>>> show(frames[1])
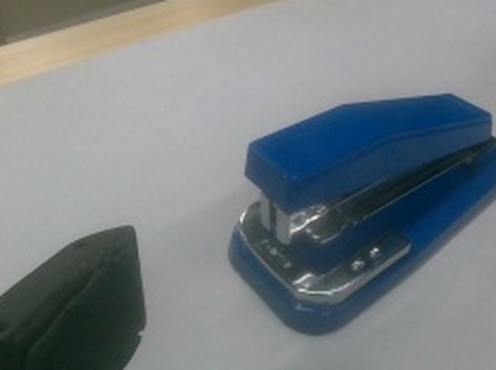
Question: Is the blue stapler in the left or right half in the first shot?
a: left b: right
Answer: b

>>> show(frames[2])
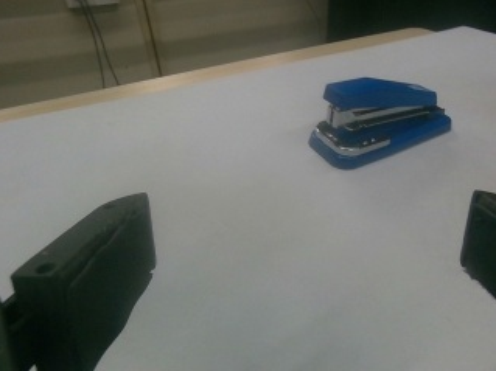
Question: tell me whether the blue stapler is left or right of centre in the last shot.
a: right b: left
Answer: a

